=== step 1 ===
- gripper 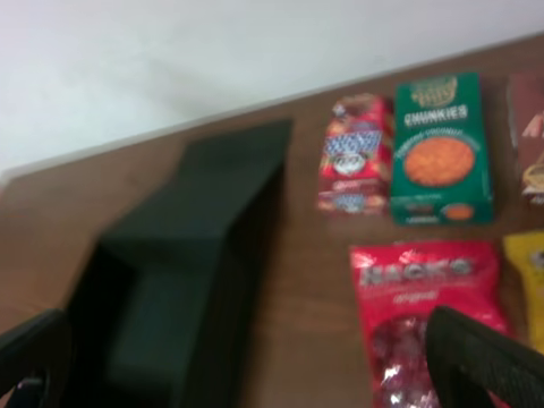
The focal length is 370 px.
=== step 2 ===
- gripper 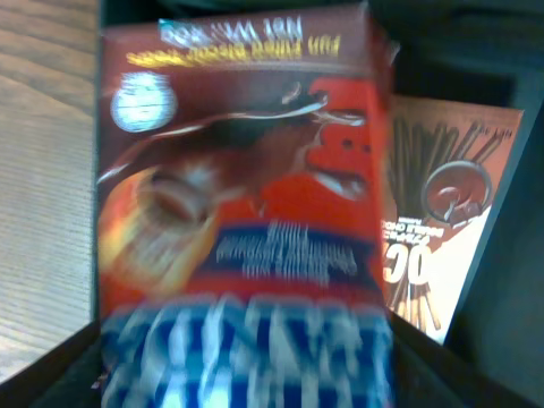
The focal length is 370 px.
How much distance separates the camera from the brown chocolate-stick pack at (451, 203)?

18.7 cm, roughly.

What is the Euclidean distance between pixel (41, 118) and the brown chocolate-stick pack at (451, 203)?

Straight line: 23.4 cm.

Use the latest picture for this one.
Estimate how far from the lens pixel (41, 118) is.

Close to 21.1 cm.

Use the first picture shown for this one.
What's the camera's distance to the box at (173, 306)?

42.1 cm, roughly.

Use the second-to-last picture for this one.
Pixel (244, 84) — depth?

Close to 56.0 cm.

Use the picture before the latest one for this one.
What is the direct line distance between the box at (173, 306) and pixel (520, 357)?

Around 39.7 cm.

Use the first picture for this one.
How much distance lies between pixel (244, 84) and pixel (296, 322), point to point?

My estimate is 36.8 cm.

